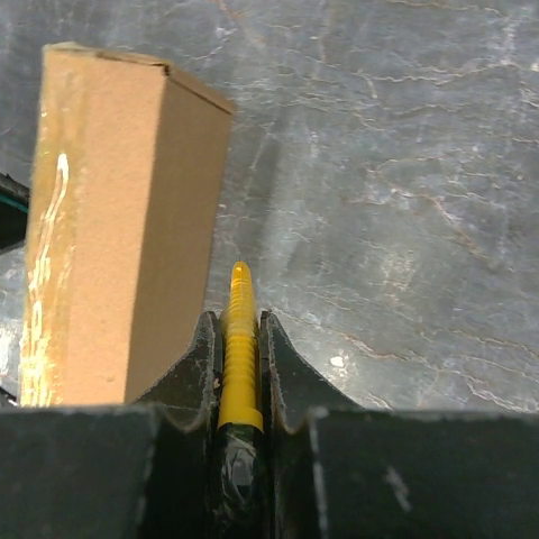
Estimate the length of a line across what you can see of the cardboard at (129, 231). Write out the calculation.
Real span ≈ 9.1 cm
Opposite edges: (28, 222), (211, 239)
Span in pixels = √((211 - 28)² + (239 - 222)²) = 184 px
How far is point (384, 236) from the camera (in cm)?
23.7
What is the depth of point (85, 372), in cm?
18.5
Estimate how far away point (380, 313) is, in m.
0.245
